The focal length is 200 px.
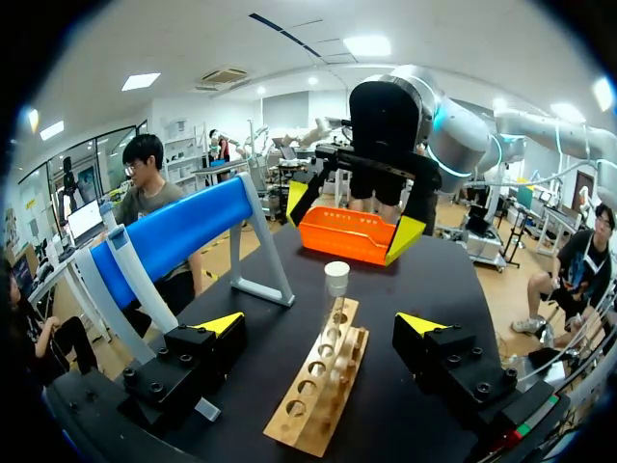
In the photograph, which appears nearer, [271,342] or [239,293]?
[271,342]

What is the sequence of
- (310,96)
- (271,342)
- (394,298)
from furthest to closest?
1. (310,96)
2. (394,298)
3. (271,342)

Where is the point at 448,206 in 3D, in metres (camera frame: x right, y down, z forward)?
(2.641, -0.689, 3.493)

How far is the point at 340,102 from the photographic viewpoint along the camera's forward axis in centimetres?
444.1

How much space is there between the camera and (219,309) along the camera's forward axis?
0.399 meters

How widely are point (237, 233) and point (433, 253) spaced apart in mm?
580

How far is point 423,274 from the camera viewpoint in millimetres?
503

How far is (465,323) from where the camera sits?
1.110ft

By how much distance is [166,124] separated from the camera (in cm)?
295.5

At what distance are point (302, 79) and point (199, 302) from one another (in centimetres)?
487.1

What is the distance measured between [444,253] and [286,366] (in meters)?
0.587

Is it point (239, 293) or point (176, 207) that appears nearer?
point (176, 207)

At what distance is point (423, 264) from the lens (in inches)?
21.28

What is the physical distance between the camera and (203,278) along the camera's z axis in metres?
1.660

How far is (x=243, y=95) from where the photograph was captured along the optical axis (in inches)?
172.15

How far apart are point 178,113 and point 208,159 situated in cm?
145.0

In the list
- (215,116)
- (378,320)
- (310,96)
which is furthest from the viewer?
(310,96)

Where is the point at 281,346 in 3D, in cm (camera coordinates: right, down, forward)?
(-6.5, 19.0, 33.0)

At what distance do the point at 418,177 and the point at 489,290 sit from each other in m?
2.011

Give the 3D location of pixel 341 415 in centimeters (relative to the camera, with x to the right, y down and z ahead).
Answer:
(3.4, 25.3, 21.5)

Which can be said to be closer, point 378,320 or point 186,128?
point 378,320

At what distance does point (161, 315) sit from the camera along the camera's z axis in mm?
150

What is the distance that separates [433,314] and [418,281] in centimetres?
11.8
